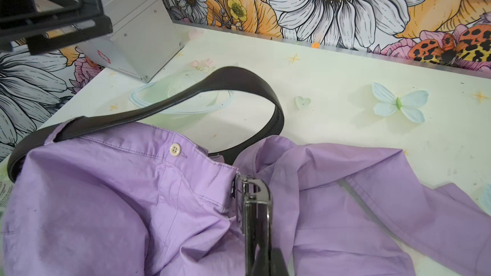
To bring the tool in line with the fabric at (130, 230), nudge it left.
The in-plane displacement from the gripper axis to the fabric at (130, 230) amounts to 15.4 cm left and 8.3 cm down.
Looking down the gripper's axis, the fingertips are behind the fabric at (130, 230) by 8.7 cm.
